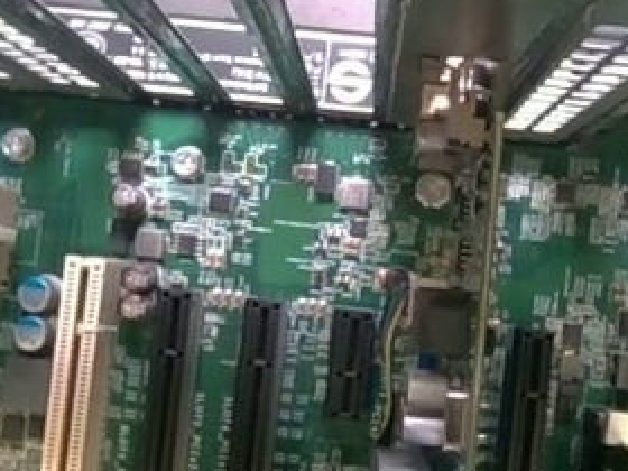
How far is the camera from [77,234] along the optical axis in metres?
0.213

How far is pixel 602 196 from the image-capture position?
0.676 ft

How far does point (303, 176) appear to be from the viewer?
211 millimetres

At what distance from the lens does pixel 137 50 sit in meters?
0.169

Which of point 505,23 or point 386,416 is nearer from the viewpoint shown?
point 505,23

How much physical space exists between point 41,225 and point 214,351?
0.169 feet

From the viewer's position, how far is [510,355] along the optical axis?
0.662ft

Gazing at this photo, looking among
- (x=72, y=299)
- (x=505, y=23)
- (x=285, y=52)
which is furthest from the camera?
(x=72, y=299)

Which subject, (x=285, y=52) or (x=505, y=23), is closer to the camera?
(x=505, y=23)

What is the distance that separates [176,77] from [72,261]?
4.8cm

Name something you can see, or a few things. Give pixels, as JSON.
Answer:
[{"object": "gpu", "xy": [425, 438]}]

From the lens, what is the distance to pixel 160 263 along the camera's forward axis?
0.211m

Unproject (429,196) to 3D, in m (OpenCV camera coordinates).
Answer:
(0.027, -0.009, 0.208)

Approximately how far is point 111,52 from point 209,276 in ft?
0.201

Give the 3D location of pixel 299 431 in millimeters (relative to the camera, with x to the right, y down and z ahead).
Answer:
(-3, 46, 208)

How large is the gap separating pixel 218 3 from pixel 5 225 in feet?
0.321

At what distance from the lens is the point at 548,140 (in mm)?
204

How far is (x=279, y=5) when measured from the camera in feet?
0.416
